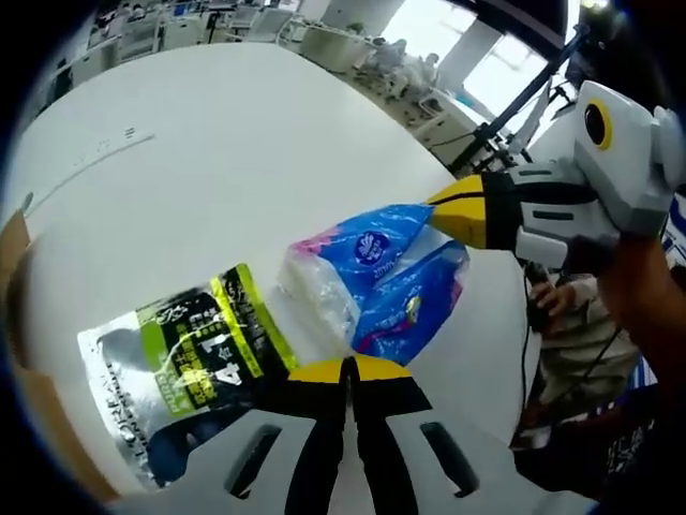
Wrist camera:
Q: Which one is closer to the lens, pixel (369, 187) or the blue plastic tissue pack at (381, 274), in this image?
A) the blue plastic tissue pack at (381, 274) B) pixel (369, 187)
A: A)
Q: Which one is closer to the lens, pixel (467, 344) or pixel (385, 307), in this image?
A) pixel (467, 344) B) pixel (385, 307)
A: B)
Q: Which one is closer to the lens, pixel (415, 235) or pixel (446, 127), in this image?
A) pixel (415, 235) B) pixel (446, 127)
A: A)
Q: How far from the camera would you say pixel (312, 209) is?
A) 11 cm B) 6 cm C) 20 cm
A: C)
